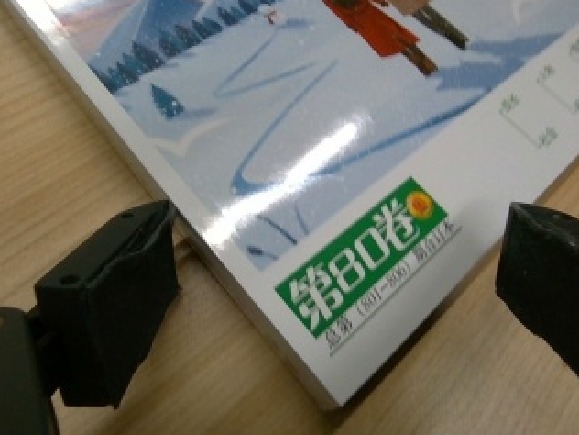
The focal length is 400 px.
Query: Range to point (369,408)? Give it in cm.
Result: 10.9 cm.
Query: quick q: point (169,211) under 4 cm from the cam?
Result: No.
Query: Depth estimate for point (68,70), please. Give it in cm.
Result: 12.5 cm.
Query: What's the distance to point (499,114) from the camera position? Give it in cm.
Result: 14.1 cm.
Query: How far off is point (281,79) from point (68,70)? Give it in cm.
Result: 6.8 cm.
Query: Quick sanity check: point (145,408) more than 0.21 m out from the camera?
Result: No.
